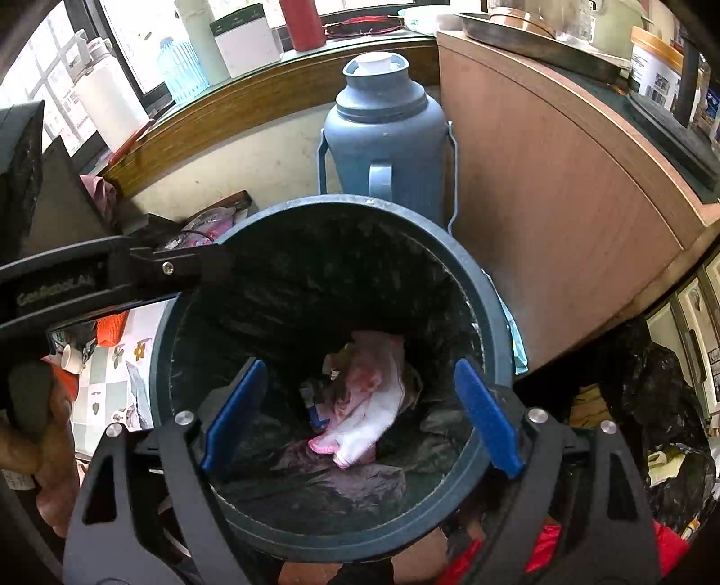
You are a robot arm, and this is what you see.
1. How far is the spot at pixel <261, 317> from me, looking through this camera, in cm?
Close to 29.3 cm.
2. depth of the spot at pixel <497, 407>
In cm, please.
Roughly 7.5 cm from the viewpoint.
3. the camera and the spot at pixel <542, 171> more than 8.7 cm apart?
Yes.
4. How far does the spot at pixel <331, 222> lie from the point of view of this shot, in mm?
Maybe 236 mm.
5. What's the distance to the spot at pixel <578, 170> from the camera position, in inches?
Looks like 6.3 in.
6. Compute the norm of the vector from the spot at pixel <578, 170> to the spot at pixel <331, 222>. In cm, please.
About 22.1 cm.
